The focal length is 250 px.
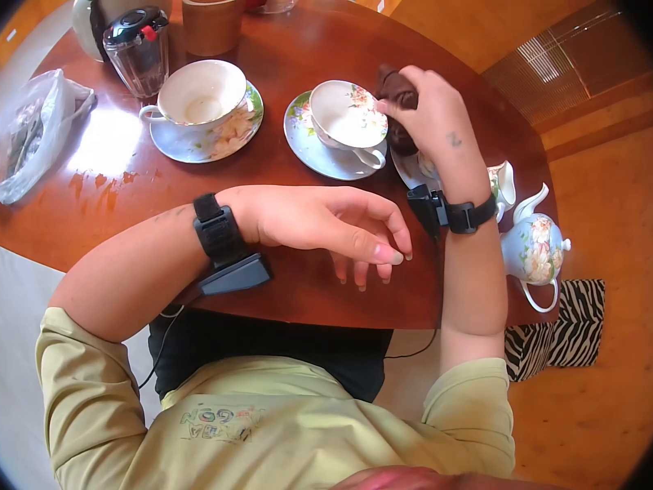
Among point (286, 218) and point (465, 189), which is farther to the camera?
point (465, 189)

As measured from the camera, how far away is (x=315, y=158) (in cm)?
31.1

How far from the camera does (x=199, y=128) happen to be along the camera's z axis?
10.36 inches

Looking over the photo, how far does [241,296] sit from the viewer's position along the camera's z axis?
12.04 inches

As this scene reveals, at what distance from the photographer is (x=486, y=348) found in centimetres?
28.2

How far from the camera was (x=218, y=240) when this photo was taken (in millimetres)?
197

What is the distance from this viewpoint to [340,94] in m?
0.293

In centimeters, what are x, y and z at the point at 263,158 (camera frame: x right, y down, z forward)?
(-8.1, -11.2, 30.3)

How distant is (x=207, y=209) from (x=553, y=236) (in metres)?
0.515

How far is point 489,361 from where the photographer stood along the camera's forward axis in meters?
0.247

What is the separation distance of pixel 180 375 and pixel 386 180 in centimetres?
48.3

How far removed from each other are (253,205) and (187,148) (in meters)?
0.153

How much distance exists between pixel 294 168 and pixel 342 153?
6.7 centimetres

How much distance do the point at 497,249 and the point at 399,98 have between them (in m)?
0.210

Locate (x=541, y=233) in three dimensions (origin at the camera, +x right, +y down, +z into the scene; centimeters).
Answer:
(37.0, -2.3, 31.2)

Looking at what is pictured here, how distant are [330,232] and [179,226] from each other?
127 mm

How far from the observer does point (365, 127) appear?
314 millimetres

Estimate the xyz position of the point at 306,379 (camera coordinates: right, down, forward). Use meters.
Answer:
(-0.030, 0.207, 0.348)

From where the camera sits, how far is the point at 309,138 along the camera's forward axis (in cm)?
31.6
